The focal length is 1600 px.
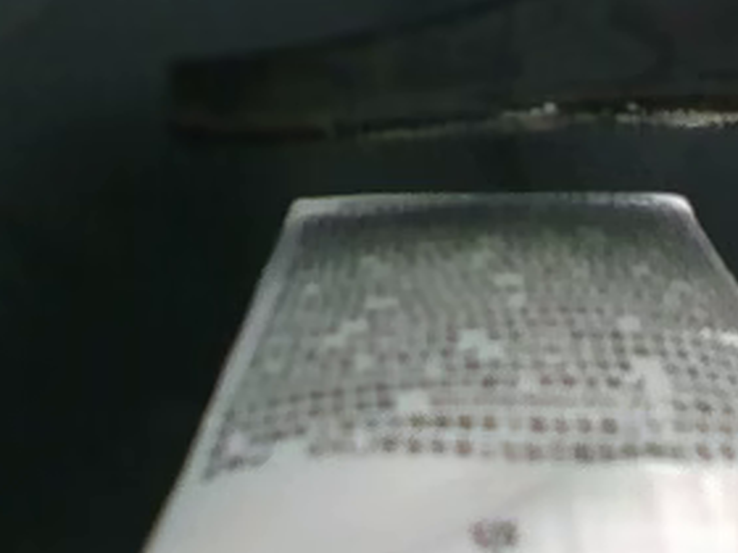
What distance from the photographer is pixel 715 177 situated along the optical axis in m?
0.459

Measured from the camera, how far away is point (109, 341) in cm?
31.9

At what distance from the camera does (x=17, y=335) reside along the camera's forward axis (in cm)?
30.6

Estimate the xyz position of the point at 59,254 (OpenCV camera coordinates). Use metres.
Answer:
(-0.060, -0.004, 0.313)

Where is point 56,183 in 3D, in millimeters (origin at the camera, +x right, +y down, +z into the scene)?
(-61, -18, 313)

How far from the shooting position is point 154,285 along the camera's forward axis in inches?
12.88

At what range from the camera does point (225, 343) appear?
1.110 ft

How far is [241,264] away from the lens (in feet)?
1.123

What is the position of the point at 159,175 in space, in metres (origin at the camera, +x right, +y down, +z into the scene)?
(-0.043, -0.021, 0.329)

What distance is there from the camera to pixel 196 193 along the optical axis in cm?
33.5

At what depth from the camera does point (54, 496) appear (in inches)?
12.16

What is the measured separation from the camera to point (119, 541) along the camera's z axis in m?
0.318
